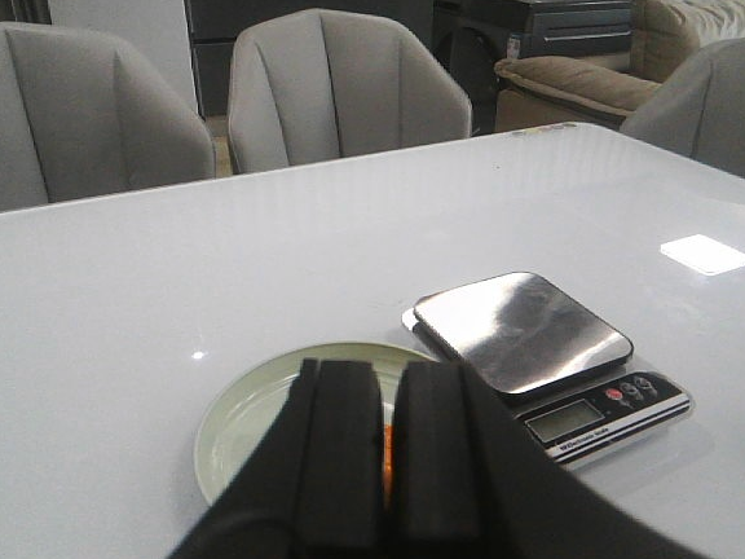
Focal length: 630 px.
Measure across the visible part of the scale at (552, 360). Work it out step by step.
Actual span ≈ 19.4 cm
Opposite edges: (465, 285), (636, 439)
Span in pixels = √((636 − 465)² + (439 − 285)²) = 230 px
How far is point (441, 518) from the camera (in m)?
0.079
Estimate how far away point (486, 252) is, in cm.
70.9
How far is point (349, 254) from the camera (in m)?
0.704
